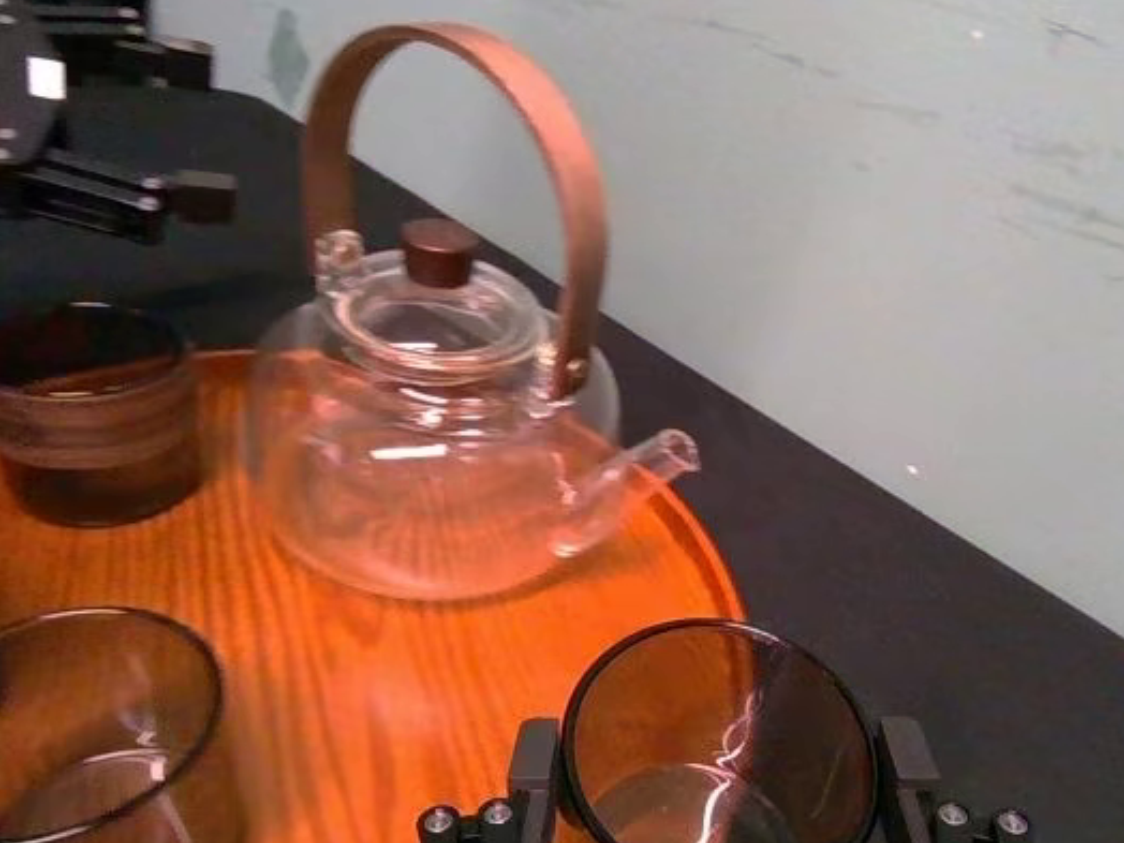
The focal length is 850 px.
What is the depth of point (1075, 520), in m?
0.397
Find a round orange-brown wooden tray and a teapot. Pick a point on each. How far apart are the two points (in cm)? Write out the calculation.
Round orange-brown wooden tray: at (376, 711), depth ≈ 27.4 cm
Teapot: at (434, 457), depth ≈ 28.4 cm
Offset across the image ≈ 8.4 cm
Depth offset = 28.4 - 27.4 = 1.0 cm
Total distance = sqrt(offset across the image^2 + depth offset^2) = sqrt(8.4^2 + 1.0^2) = 8.5 cm
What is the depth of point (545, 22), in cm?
51.6
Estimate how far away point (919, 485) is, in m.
0.447
